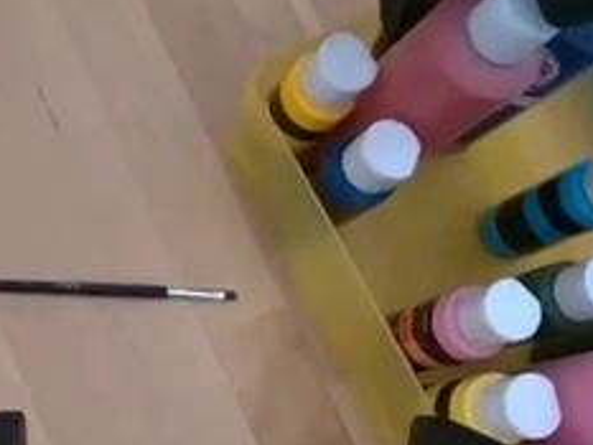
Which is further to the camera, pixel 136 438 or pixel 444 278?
pixel 444 278

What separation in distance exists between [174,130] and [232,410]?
0.150 metres

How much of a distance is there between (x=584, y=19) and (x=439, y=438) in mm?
251

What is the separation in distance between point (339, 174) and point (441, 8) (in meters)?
0.079

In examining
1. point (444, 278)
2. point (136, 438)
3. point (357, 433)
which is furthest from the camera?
point (444, 278)

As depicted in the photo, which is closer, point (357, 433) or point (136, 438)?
point (136, 438)

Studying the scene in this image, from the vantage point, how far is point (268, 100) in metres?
0.403

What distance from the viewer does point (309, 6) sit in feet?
1.630

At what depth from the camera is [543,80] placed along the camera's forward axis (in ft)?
1.356

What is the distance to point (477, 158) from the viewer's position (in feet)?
1.673

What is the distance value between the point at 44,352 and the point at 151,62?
0.168 m

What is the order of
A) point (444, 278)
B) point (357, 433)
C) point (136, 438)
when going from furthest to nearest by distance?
point (444, 278), point (357, 433), point (136, 438)

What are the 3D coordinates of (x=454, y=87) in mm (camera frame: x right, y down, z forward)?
(61, -53, 353)

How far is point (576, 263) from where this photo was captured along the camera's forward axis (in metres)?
0.400

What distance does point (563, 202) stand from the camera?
0.438 m

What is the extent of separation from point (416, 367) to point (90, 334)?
0.531 ft

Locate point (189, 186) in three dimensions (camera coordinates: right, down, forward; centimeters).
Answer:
(-5.7, -1.9, 43.5)

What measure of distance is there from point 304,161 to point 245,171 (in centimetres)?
3.9

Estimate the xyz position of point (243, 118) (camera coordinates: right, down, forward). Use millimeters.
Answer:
(-28, -51, 414)

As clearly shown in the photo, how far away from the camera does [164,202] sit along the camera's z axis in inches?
16.84

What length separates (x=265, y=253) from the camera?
0.441m

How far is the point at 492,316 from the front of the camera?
1.186ft
